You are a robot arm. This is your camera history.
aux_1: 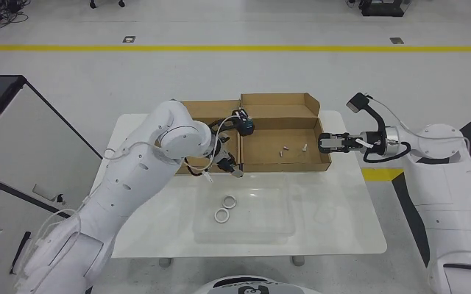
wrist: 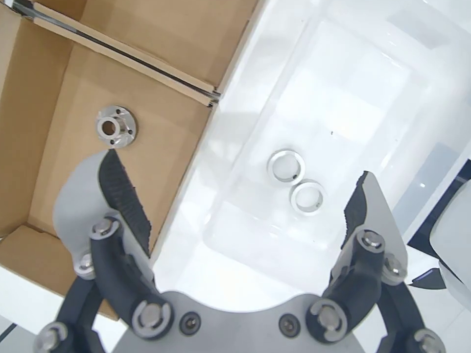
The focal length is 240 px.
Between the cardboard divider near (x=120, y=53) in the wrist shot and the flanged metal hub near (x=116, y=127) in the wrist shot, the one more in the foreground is the cardboard divider.
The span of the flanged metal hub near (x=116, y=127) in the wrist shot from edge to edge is 0.049 metres.
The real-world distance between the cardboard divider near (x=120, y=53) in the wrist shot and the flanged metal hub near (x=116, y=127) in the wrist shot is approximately 0.095 metres.
